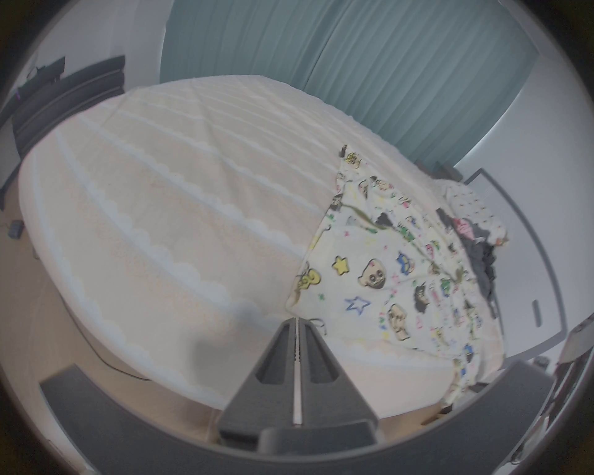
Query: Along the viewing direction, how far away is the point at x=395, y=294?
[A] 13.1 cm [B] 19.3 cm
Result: B
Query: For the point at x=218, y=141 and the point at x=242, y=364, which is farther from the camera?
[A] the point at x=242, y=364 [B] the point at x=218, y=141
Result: B
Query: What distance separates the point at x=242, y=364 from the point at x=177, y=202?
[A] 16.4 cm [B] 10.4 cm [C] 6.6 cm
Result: A
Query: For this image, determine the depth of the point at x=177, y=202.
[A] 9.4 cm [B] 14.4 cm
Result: B
